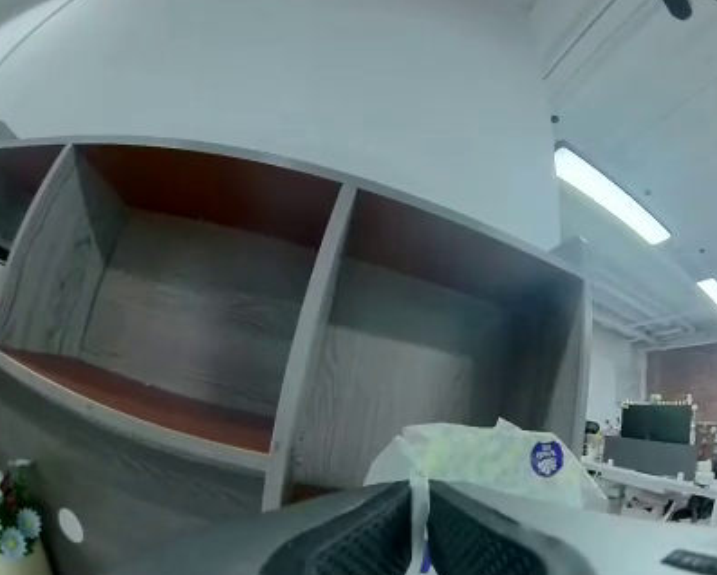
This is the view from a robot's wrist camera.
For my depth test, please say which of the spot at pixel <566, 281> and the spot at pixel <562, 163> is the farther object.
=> the spot at pixel <562, 163>
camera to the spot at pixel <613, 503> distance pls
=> ~47.1in
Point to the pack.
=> <477, 452>
